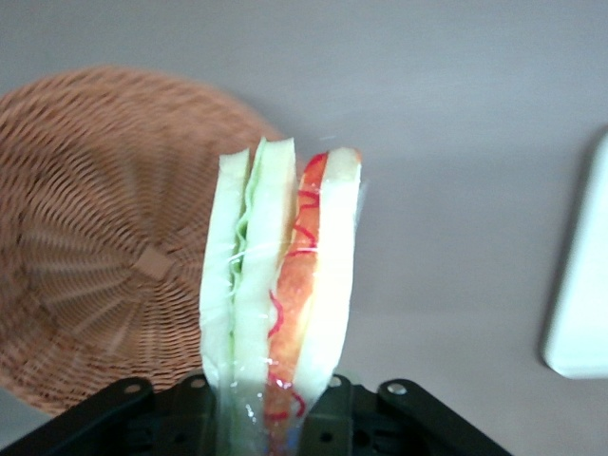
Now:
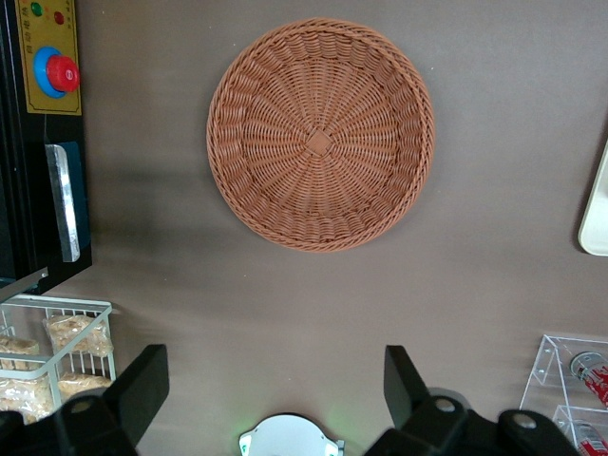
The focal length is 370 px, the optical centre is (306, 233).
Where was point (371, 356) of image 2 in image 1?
out of view
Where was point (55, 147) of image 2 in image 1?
out of view
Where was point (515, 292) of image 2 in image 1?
hidden
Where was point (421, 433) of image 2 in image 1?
on the gripper
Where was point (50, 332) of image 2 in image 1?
out of view
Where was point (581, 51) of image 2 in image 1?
[535, 114]
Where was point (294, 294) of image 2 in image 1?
out of view
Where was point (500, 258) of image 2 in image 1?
[445, 391]
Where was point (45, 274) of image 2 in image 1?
out of view
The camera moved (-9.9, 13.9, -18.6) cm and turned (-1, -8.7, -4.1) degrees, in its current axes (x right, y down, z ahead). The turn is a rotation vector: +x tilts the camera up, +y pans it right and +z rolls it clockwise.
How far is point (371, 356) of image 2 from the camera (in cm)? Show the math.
Match in image 1: out of view, so can't triangulate
Depth by eye ~ 63.5 cm
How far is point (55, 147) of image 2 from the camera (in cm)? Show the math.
Match in image 1: out of view, so can't triangulate
Depth by eye ~ 44.2 cm
